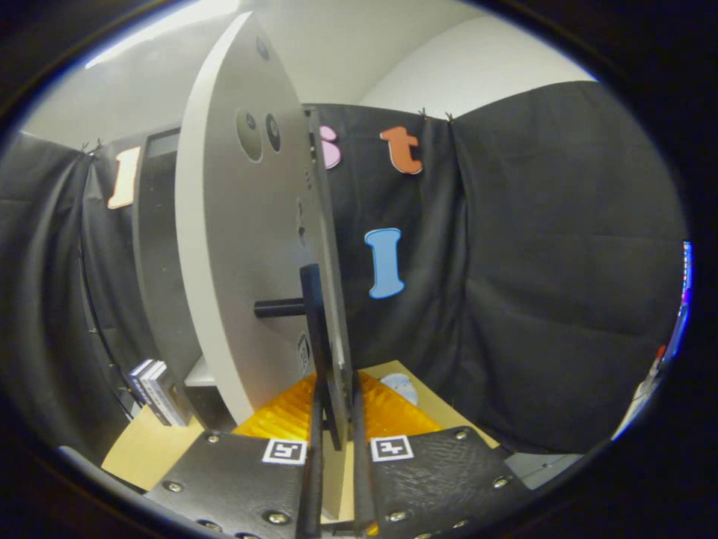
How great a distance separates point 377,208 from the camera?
81.6cm

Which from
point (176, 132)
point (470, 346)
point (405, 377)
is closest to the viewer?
point (176, 132)

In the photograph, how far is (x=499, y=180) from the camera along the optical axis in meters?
0.777

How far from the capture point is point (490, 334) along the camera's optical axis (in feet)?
2.932

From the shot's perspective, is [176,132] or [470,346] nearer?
[176,132]

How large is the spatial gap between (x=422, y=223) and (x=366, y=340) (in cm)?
54.4

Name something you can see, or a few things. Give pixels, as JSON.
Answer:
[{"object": "white cabinet door", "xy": [242, 247]}, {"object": "tan tabletop", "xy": [143, 449]}]

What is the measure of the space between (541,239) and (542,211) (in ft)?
0.364

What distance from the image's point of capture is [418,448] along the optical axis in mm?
59

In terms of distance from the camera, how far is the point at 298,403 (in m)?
0.099

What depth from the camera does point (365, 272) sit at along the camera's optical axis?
2.743ft

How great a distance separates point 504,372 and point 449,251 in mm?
639

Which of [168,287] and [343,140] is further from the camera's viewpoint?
[343,140]

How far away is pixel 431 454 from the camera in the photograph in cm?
5.5

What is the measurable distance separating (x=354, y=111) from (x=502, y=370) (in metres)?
1.315

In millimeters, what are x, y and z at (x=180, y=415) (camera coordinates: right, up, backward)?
(-562, -534, -487)

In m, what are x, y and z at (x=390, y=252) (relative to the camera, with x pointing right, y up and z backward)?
(0.112, 0.068, -0.857)

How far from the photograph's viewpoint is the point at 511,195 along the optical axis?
0.751m
